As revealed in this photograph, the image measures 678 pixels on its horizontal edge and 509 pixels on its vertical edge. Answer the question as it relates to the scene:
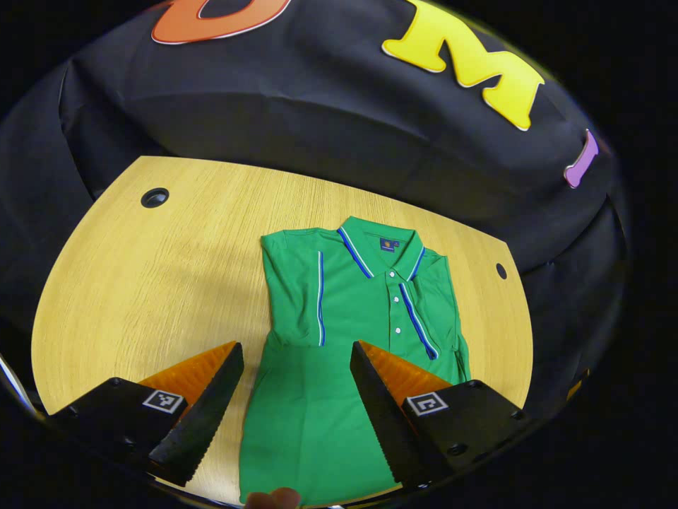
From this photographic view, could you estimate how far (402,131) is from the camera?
0.330 metres

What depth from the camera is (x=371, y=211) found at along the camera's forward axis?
0.439 m

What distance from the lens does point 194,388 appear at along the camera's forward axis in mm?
71

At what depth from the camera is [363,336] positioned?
27.8 centimetres

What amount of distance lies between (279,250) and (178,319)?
0.562ft

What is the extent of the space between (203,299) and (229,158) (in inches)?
12.59

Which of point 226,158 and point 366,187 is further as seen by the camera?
point 366,187

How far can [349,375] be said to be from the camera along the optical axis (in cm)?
24.0

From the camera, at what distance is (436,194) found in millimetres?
464

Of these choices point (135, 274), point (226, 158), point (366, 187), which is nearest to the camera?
point (135, 274)

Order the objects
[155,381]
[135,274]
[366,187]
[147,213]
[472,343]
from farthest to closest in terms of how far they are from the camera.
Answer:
1. [366,187]
2. [472,343]
3. [147,213]
4. [135,274]
5. [155,381]

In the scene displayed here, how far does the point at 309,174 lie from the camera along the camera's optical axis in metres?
0.430

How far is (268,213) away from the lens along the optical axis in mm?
347

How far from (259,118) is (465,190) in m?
0.453

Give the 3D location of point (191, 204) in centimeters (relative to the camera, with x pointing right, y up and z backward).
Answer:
(-23.8, 9.6, -30.3)

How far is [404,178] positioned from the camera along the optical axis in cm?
43.1

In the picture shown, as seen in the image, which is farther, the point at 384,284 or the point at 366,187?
the point at 366,187

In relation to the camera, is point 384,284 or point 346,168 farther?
point 346,168

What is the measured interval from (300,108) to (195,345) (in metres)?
0.413

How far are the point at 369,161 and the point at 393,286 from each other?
0.263m

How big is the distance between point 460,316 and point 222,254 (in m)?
0.412

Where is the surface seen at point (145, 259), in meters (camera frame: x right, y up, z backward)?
(-0.260, -0.006, -0.222)

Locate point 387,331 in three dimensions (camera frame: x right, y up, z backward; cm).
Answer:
(7.0, -11.9, -29.4)
